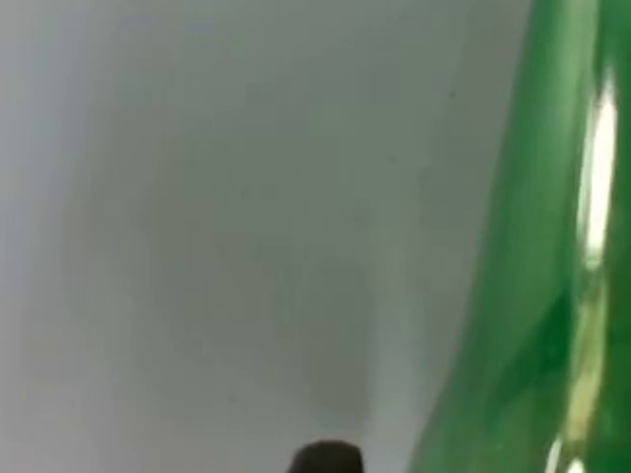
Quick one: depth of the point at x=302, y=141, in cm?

about 13.8 centimetres

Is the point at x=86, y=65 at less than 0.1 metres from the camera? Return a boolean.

false

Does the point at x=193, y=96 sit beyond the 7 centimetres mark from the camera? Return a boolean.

true

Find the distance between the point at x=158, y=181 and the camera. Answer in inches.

about 5.5 inches

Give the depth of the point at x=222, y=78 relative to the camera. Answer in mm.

about 137 millimetres

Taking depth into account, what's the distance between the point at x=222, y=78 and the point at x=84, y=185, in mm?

about 21 millimetres

